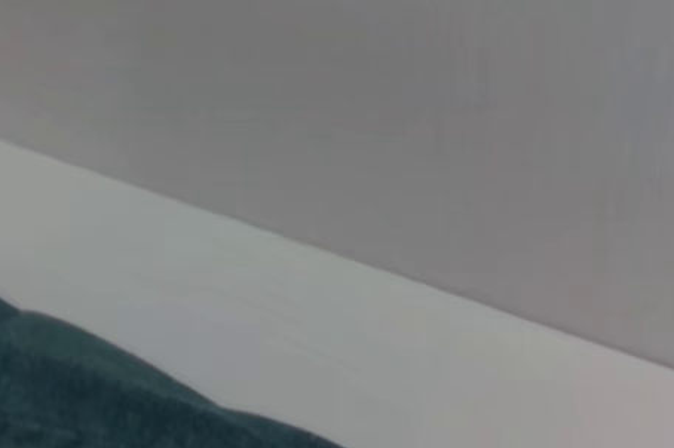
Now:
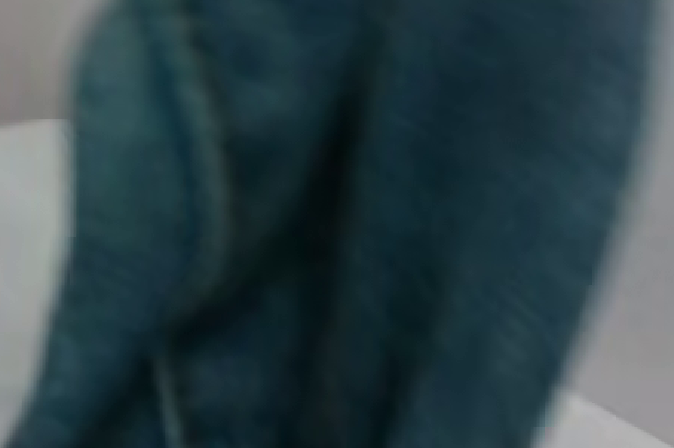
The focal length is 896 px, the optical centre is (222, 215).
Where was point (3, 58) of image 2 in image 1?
out of view
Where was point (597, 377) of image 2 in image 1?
out of view
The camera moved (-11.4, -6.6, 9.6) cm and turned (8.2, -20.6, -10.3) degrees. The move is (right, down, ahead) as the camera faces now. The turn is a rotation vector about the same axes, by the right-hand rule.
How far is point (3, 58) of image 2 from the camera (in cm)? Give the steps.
In image 1: out of view, so can't triangulate
Estimated depth ≈ 69.4 cm
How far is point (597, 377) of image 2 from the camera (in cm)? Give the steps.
In image 1: out of view, so can't triangulate
Estimated depth ≈ 36.5 cm
